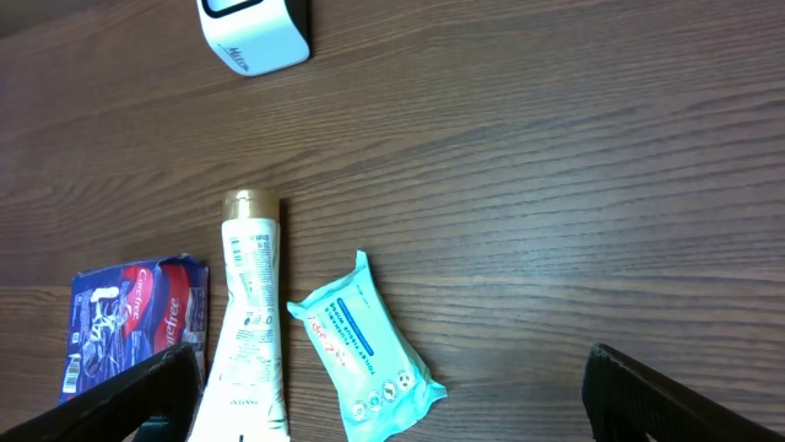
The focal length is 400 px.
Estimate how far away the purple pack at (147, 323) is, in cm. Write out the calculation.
Actual size ≈ 12.2 cm
Edges: (68, 337), (206, 314)
Apparent size = √((206 − 68)² + (337 − 314)²) = 140 px
Depth = focal length × actual size / apparent size = 400 × 12.2 / 140 = 34.9 cm
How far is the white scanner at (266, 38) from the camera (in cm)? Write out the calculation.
Actual size ≈ 9.2 cm
Edges: (206, 38), (306, 38)
Apparent size = 306 − 206 = 100 px
Depth = focal length × actual size / apparent size = 400 × 9.2 / 100 = 36.8 cm
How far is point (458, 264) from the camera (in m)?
0.307
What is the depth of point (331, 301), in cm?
30.8
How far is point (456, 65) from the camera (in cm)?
34.0
